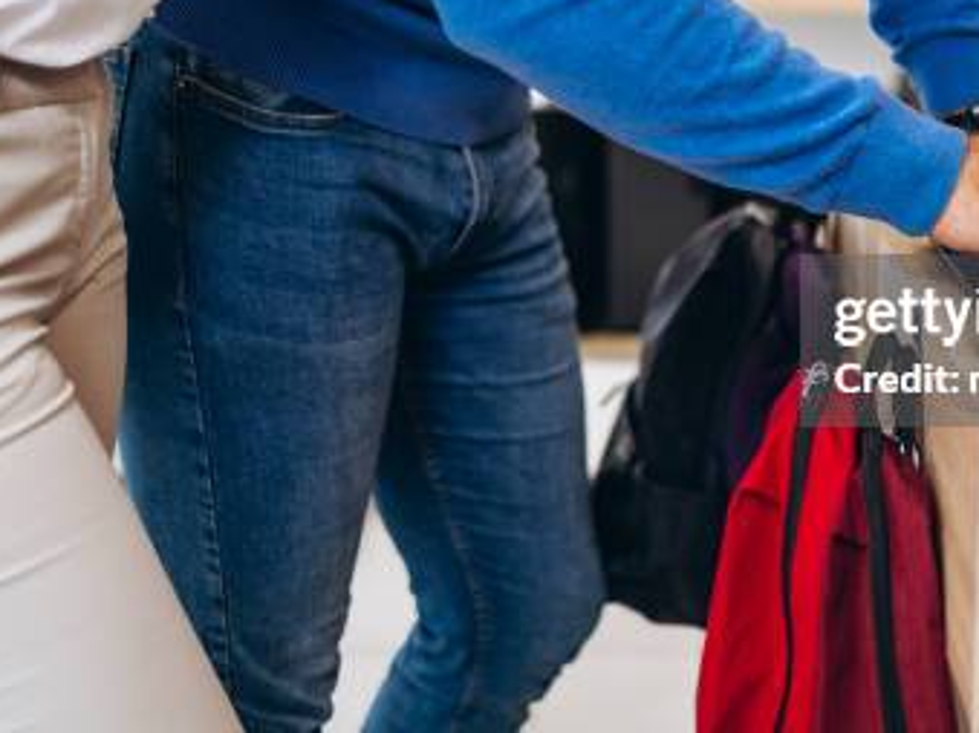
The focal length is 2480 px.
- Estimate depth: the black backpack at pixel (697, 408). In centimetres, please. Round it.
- About 259cm from the camera.
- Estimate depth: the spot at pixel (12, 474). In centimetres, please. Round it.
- About 163cm from the camera.
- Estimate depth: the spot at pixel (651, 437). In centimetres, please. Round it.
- About 259cm from the camera.
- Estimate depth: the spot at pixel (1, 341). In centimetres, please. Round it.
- About 166cm from the camera.
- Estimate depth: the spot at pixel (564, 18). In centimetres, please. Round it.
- About 169cm from the camera.
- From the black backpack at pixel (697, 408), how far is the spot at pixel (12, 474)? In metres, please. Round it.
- It comes to 1.07m.
